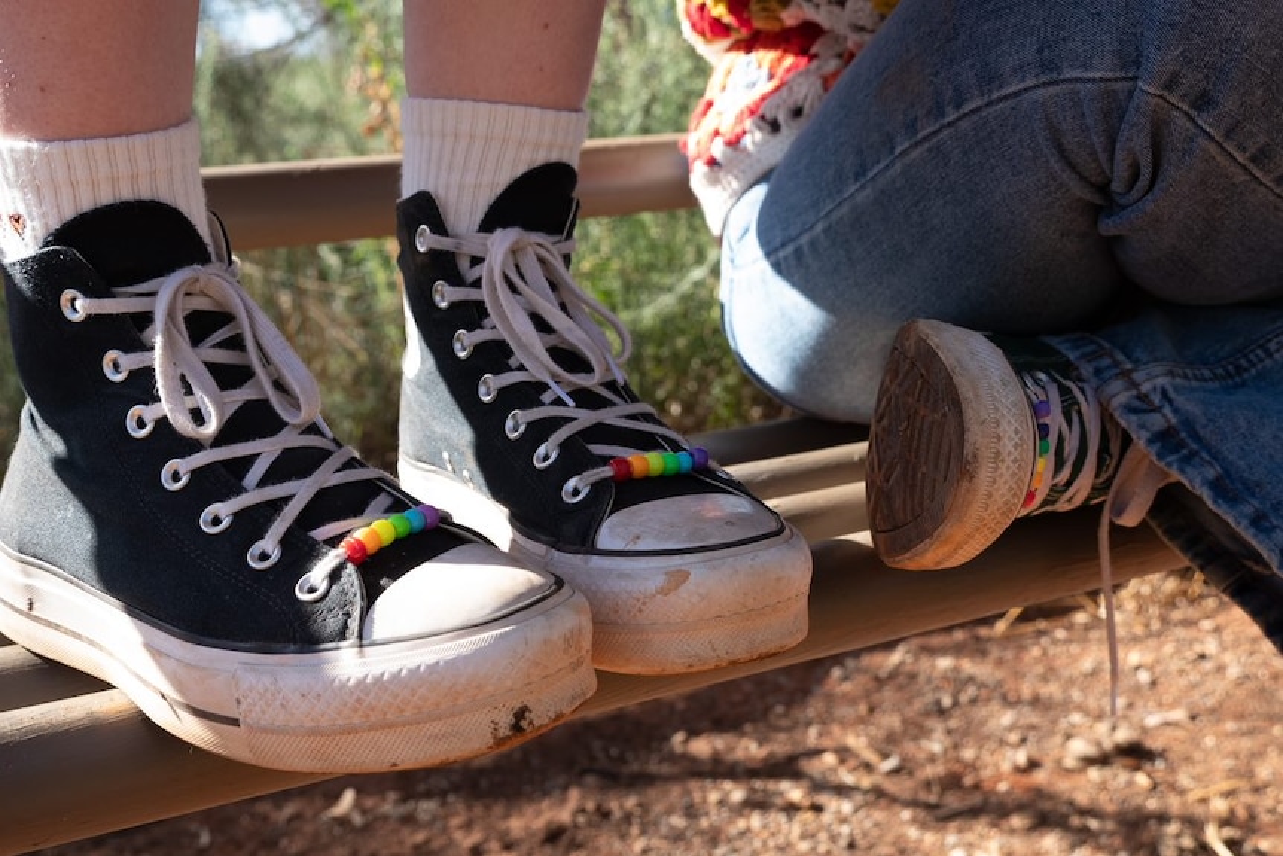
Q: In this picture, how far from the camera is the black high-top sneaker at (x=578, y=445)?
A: 874 mm
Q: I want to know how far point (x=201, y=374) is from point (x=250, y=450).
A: 34 mm
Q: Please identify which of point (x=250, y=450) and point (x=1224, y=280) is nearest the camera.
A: point (x=250, y=450)
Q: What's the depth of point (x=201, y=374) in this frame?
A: 820 mm
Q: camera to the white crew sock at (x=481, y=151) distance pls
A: 906 mm
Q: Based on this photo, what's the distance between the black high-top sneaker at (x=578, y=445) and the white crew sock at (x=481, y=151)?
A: 134 mm
